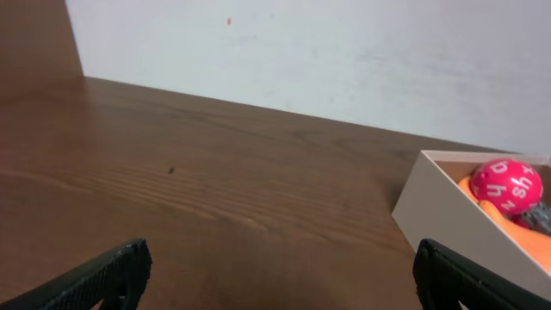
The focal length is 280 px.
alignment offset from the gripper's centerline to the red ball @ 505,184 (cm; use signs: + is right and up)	[24.7, -8.8]
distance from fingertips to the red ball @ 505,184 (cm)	32.1
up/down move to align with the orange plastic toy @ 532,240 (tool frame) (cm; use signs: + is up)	-12.2
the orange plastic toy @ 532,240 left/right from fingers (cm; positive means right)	25.0
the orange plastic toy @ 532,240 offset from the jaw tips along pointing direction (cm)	13.7
